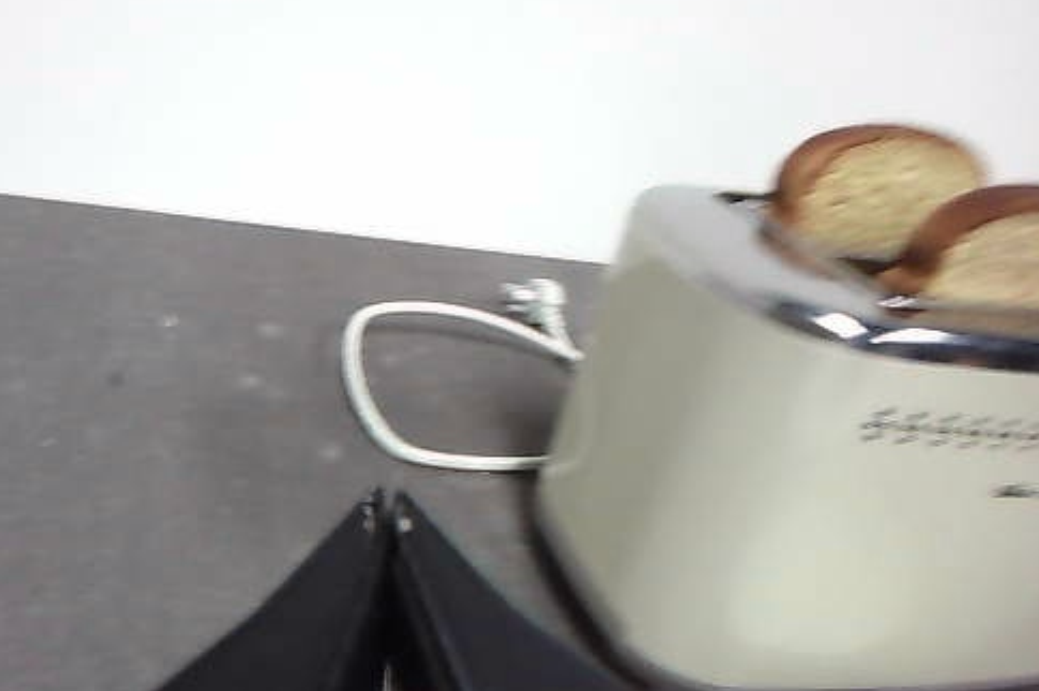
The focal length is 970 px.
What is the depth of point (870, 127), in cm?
41.4
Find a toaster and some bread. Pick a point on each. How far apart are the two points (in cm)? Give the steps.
Toaster: pixel (795, 503), depth ≈ 34.8 cm
Bread: pixel (982, 250), depth ≈ 34.4 cm
Offset across the image ≈ 11.0 cm
Depth offset = 34.8 − 34.4 = 0.4 cm
Straight-line distance = √(offset across the image² + depth offset²) = √(11.0² + 0.4²) = 11.0 cm
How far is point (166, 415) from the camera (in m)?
0.53
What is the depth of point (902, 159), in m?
0.41
